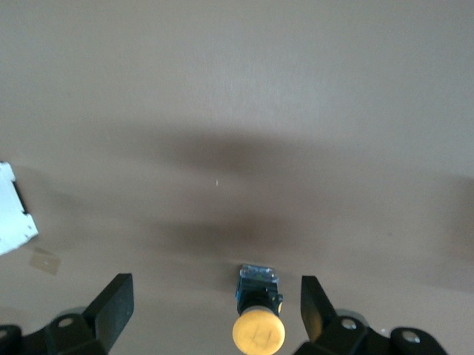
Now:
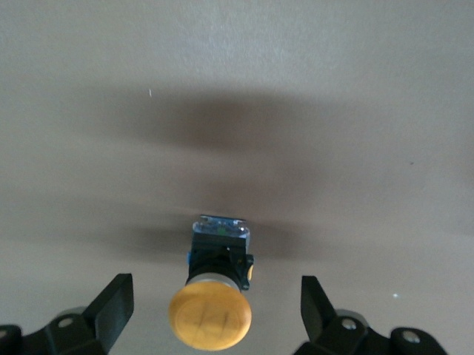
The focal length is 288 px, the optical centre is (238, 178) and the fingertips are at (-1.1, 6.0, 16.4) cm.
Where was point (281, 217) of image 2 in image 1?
[302, 267]
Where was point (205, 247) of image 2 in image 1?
[250, 288]
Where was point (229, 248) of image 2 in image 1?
[267, 290]
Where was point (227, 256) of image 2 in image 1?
[266, 295]
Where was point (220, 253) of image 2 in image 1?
[261, 293]
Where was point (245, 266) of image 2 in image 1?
[277, 302]
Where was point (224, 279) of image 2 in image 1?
[265, 308]
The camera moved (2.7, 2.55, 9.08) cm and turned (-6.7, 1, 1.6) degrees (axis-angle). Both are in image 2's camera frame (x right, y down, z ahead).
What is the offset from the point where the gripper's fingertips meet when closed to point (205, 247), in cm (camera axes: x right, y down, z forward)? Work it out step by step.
Match in image 1: (250, 288)
Lens distortion: small
With the camera's turn undone = (250, 288) rotated by (6.7, -1, -1.6) degrees = (247, 251)
Parallax in x = 247 − 205 = 42 px
Pixels from centre = 247 − 238 = 9 px
Depth = (focal length × move right − pixels from centre × move ahead) / parallax = (288 × 2.7 − 9 × 9.08) / 42 = (777.6 − 81.72) / 42 = 695.88 / 42 = 16.6 cm
Right of the camera = (x − centre x) × depth / focal length = (205 − 238) × 16.6 / 288 = -1.9 cm
Down from the camera = (y − centre y) × depth / focal length = (247 − 178) × 16.6 / 288 = 4.0 cm
Offset = (right, down, depth) − fingertips = (-1.9, 4.0, 16.6) − (-1.1, 6.0, 16.4) = (-0.8, -2.0, 0.2) cm
If I closed now, would that point be between the fingertips? no
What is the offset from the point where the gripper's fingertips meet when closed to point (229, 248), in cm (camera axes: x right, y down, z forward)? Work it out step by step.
Match in image 1: (267, 290)
Lens distortion: small
With the camera's turn undone = (267, 290) rotated by (6.7, -1, -1.6) degrees = (263, 252)
Parallax in x = 263 − 229 = 34 px
Pixels from centre = 263 − 238 = 25 px
Depth = (focal length × move right − pixels from centre × move ahead) / parallax = (288 × 2.7 − 25 × 9.08) / 34 = (777.6 − 227) / 34 = 550.6 / 34 = 16.2 cm
Right of the camera = (x − centre x) × depth / focal length = (229 − 238) × 16.2 / 288 = -0.5 cm
Down from the camera = (y − centre y) × depth / focal length = (248 − 178) × 16.2 / 288 = 3.9 cm
Offset = (right, down, depth) − fingertips = (-0.5, 3.9, 16.2) − (-1.1, 6.0, 16.4) = (0.6, -2.1, -0.2) cm
If I closed now, would that point be between the fingertips? no
